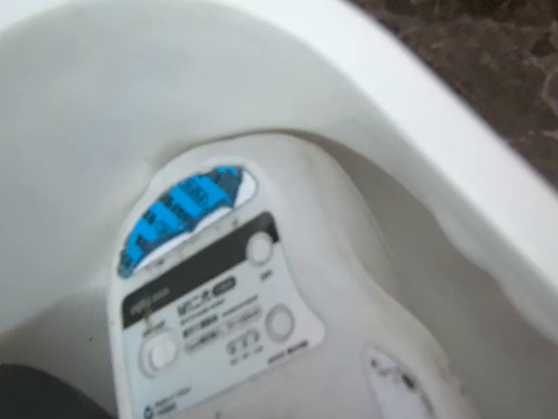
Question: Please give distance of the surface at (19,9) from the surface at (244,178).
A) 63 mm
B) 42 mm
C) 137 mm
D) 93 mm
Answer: B

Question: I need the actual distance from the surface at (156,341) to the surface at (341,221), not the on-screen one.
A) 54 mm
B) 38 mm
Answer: B

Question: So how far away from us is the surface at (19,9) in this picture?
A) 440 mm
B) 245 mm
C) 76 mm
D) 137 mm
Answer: C

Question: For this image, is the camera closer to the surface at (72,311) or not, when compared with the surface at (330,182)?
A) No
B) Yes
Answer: A

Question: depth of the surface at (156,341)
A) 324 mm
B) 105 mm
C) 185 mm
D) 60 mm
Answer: B

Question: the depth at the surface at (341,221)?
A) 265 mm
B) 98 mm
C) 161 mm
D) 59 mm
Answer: B

